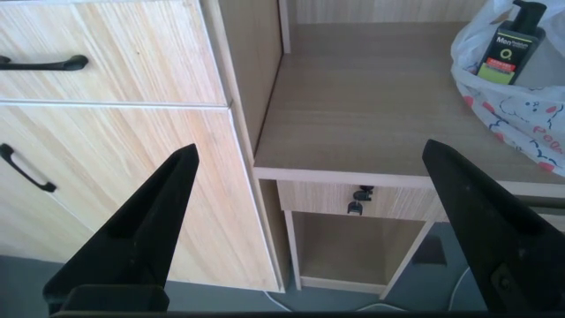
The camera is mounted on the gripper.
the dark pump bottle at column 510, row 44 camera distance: 43 cm
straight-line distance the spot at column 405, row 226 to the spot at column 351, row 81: 37 cm
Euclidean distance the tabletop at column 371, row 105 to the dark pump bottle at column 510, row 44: 22 cm
